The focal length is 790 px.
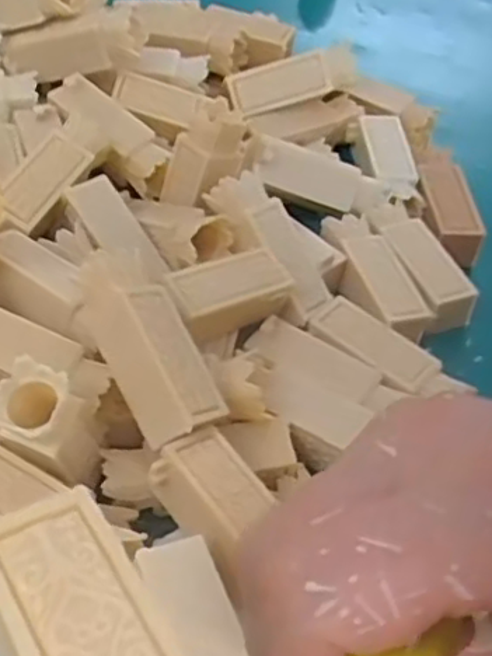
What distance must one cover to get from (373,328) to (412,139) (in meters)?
0.13

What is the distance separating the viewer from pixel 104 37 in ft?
1.10

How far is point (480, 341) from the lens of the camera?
1.058 ft

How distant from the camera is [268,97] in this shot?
0.37 metres

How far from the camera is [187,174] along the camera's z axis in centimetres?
31.6

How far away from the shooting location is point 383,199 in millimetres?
346

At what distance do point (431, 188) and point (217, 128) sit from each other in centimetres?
10.6

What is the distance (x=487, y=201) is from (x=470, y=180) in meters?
0.01

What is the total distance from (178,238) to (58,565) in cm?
19.9

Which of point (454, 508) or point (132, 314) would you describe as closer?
point (454, 508)

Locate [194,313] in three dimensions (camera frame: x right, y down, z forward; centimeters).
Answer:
(-1.8, -0.5, 26.4)

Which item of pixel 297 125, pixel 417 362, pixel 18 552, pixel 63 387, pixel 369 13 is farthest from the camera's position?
pixel 369 13

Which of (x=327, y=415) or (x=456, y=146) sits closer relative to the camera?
(x=327, y=415)

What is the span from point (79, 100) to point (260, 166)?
3.27 inches

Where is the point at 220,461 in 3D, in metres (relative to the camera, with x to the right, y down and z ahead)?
(-0.007, 0.039, 0.226)

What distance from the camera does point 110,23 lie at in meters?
0.33

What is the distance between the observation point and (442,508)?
0.12 meters

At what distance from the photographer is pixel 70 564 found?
0.11m

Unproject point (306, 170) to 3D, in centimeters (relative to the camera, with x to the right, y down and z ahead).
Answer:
(2.5, -6.5, 33.5)

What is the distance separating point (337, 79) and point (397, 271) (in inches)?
4.45

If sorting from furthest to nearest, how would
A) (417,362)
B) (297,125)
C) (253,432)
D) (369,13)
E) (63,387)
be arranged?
(369,13) → (297,125) → (417,362) → (253,432) → (63,387)

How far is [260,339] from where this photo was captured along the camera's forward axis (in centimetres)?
28.6

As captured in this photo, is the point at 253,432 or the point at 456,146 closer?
the point at 253,432
